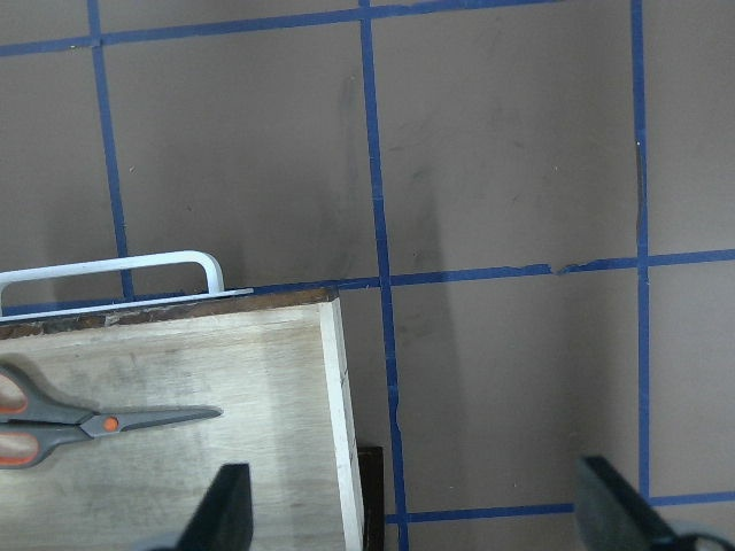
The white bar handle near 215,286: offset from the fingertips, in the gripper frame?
4.7 in left, 1.3 in up, 8.2 in forward.

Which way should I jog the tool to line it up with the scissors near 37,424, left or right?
Left.

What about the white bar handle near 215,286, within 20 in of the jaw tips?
Yes

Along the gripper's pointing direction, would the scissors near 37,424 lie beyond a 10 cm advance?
Yes

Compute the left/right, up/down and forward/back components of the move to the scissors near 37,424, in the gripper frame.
10.4 in left, 3.0 in down, 9.2 in forward.

